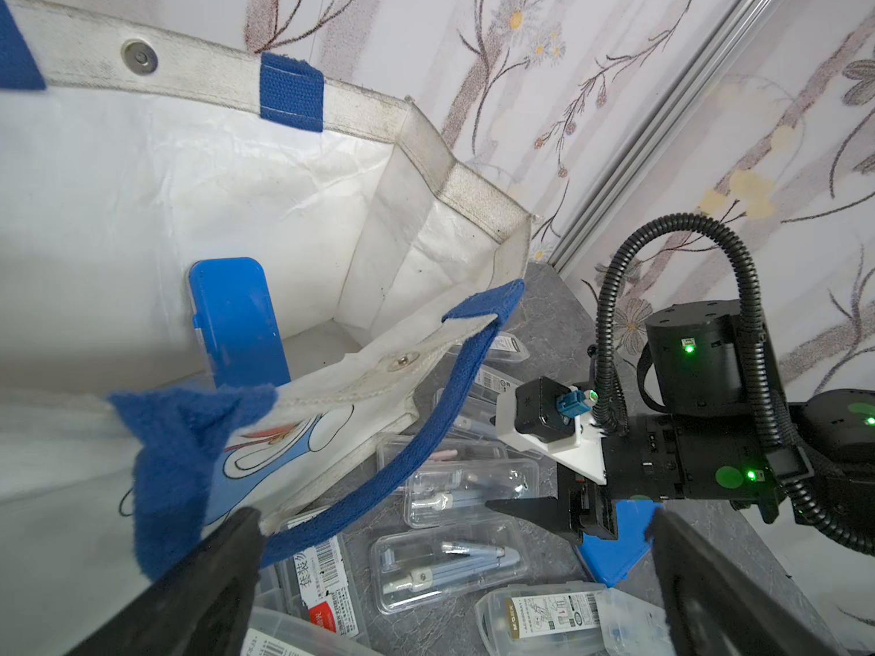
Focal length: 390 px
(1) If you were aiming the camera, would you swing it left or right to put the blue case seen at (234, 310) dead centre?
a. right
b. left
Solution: b
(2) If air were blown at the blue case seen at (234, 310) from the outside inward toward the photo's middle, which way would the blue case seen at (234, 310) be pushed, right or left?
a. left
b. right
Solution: b
